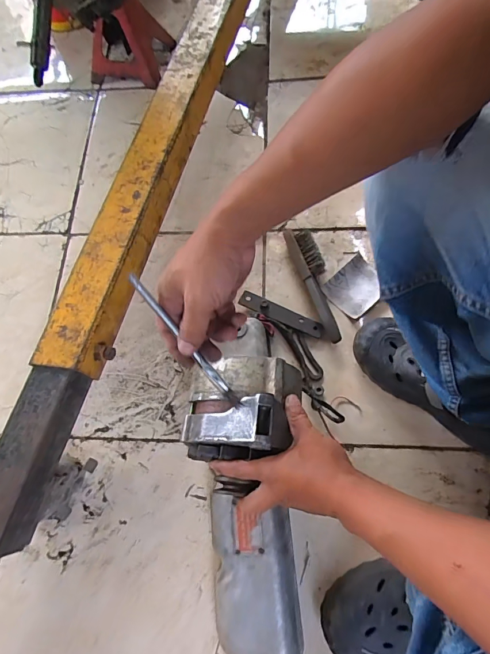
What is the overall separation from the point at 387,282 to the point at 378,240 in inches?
1.63

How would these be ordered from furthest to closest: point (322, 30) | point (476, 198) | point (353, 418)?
point (322, 30)
point (353, 418)
point (476, 198)

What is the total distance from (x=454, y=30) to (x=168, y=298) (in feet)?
0.866

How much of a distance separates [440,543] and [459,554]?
0.014 metres

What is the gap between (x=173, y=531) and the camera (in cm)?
59.5

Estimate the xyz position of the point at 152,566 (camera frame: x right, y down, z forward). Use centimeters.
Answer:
(-14.1, 36.2, 57.9)

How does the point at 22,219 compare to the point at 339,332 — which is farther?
the point at 22,219

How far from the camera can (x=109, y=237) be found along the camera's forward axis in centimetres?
57.9

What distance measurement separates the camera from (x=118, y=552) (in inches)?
23.09

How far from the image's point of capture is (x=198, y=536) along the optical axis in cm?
58.9

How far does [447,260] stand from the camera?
1.089 feet

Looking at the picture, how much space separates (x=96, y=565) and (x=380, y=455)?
470 millimetres

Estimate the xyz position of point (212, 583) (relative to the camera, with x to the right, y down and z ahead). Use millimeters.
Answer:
(-48, 376, 562)

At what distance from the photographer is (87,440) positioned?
646mm

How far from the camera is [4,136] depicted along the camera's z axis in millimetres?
870

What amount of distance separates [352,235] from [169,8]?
789mm

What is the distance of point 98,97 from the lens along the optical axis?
0.892m

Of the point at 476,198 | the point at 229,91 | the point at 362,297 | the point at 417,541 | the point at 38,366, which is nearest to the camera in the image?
the point at 417,541

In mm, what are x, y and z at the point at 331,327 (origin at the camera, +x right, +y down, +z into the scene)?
(151, 2, 669)

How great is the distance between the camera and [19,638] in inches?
22.03

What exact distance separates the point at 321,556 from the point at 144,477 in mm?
298

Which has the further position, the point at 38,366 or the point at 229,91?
the point at 229,91
